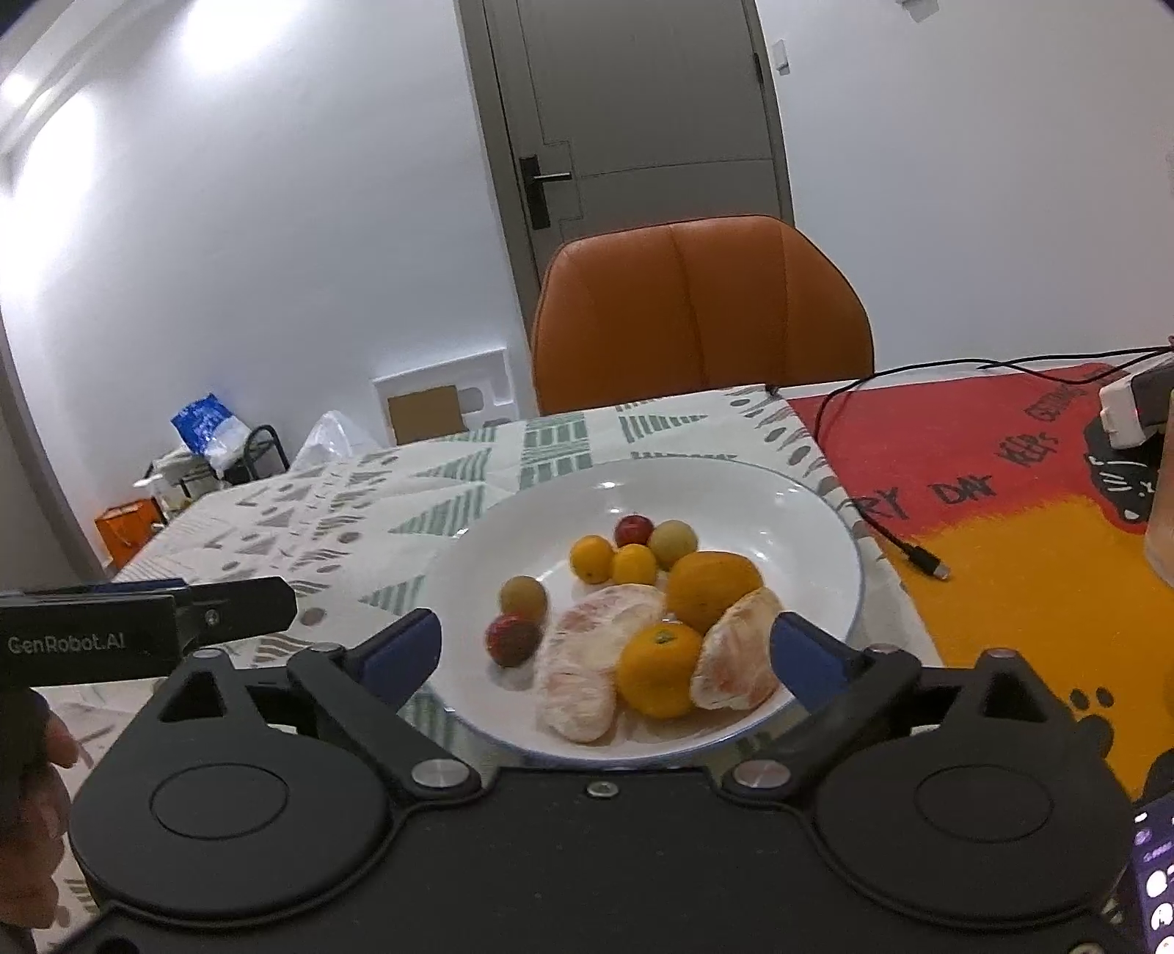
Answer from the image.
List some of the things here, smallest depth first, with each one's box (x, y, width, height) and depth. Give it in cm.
peeled citrus segment: [690, 587, 93, 123]; 17.5 cm
small yellow fruit: [616, 622, 86, 97]; 19.6 cm
peeled citrus segment: [535, 584, 129, 158]; 22.0 cm
small yellow fruit: [666, 551, 97, 82]; 22.5 cm
white bowl: [419, 458, 444, 310]; 25.1 cm
black USB cable: [767, 337, 407, 244]; 25.7 cm
small yellow fruit: [499, 576, 49, 47]; 25.9 cm
small yellow fruit: [612, 544, 46, 42]; 27.1 cm
small yellow fruit: [648, 520, 51, 50]; 27.9 cm
small yellow fruit: [569, 536, 46, 49]; 28.3 cm
brown leather chair: [532, 216, 342, 198]; 75.3 cm
gray door: [481, 0, 309, 273]; 136.1 cm
blue plastic package: [171, 393, 78, 83]; 158.5 cm

